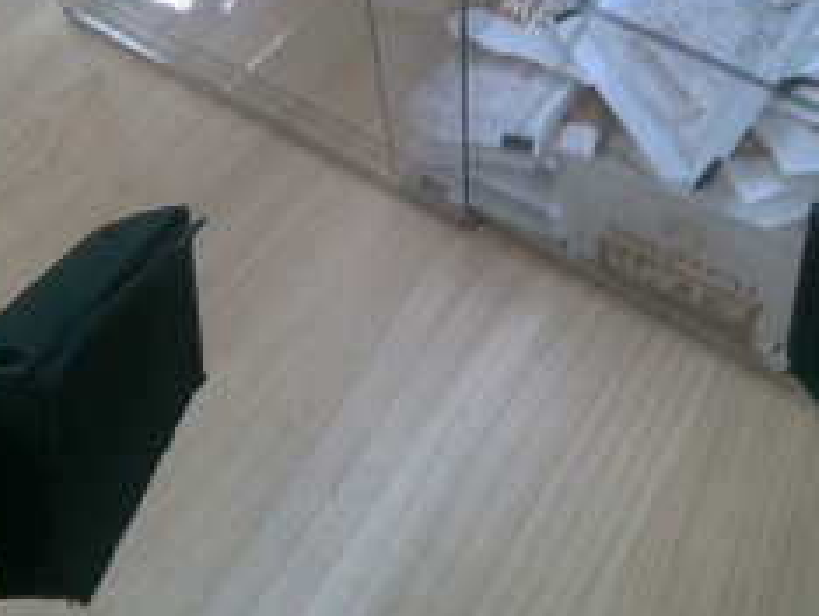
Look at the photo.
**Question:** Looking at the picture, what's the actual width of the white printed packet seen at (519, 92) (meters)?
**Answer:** 0.041 meters

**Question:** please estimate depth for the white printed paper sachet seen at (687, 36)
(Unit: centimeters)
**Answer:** 18.6 centimeters

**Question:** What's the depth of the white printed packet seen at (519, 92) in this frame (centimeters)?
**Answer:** 20.2 centimeters

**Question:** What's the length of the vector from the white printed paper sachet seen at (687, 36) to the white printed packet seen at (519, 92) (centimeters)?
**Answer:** 4.4 centimeters

